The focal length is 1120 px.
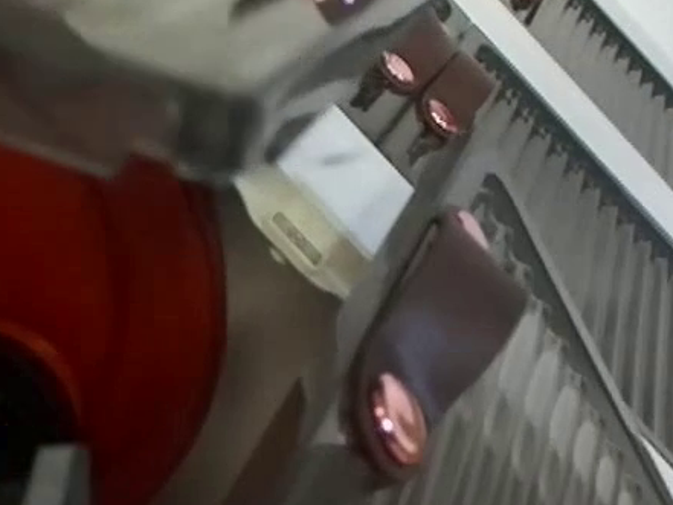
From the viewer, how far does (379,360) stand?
17.5cm

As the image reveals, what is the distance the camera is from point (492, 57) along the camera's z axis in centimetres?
55.0

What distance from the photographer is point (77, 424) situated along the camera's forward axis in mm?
378

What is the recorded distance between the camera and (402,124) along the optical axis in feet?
1.362

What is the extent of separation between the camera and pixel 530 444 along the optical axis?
31.2 centimetres

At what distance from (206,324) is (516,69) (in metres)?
0.265

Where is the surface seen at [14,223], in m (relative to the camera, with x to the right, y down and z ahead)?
(-0.109, -0.010, 0.372)

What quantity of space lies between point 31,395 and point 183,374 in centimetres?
5.7

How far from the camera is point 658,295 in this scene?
1.679 feet

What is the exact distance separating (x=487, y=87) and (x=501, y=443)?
21.6 cm

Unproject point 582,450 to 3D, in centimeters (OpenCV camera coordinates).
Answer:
(6.8, 5.6, 32.2)

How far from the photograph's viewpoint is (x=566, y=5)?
30.15 inches

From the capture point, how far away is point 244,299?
36.0 cm

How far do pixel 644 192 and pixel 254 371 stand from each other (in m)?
0.286

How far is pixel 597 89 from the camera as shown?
67.5 cm

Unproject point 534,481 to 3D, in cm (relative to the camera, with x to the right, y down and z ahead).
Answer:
(5.3, 6.2, 30.9)
